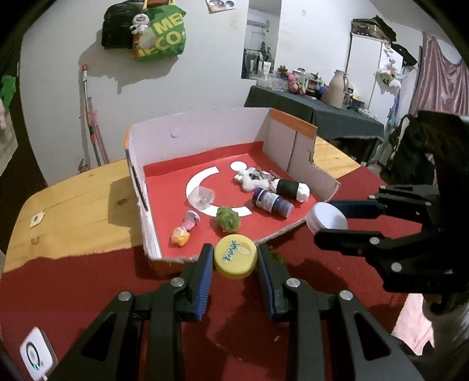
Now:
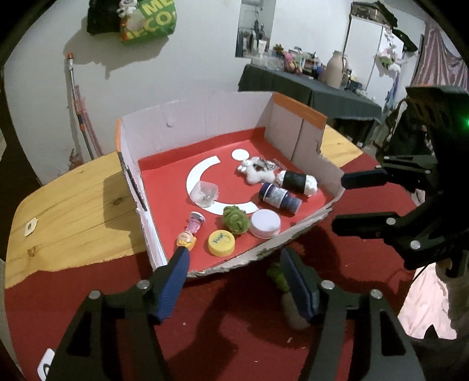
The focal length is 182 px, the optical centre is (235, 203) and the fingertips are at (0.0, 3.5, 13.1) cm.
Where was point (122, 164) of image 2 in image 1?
[129, 163]
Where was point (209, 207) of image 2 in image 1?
[205, 210]
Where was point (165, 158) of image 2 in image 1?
[168, 166]
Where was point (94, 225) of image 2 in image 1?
[98, 220]
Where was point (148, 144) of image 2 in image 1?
[154, 151]
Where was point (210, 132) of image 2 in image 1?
[212, 144]
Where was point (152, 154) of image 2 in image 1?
[156, 161]
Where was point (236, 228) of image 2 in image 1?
[227, 226]
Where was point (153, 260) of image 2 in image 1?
[148, 252]
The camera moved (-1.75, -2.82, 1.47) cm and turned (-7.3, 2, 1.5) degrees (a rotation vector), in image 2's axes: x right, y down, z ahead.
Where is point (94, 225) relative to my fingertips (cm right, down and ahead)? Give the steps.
Match in image 1: (98, 220)
Lens distortion: large, but it mostly cancels out here
With the camera's turn undone = (98, 220) rotated by (7.3, -2, -1.5) degrees = (89, 201)
Disparity in y = 201 − 225 = -24 px
Pixels from centre = 201 − 203 = -2 px
Depth = (focal length × move down − pixels from centre × move ahead) ÷ disparity = (182 × (-2.82) − (-2) × 1.47) ÷ (-24) = (-513.24 − (-2.94)) ÷ (-24) = -510.3 ÷ (-24) = 21.3 cm
Right of the camera ≈ -21.4 cm
Down from the camera ≈ 3.3 cm
Offset = (right, down, depth) − fingertips = (-21.4, 3.3, 21.3) − (0.0, 3.5, 13.1) = (-21.4, -0.2, 8.2) cm
Is that point where the fingertips would close? no
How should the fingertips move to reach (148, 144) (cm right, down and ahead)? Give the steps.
Match in image 1: (154, 151)
Lens distortion: too large to triangulate
Estimated depth ≈ 25.4 cm
Right of the camera ≈ -13.9 cm
Down from the camera ≈ -9.4 cm
Offset = (right, down, depth) − fingertips = (-13.9, -9.4, 25.4) − (0.0, 3.5, 13.1) = (-13.9, -12.9, 12.3) cm
Is that point where the fingertips would close? no
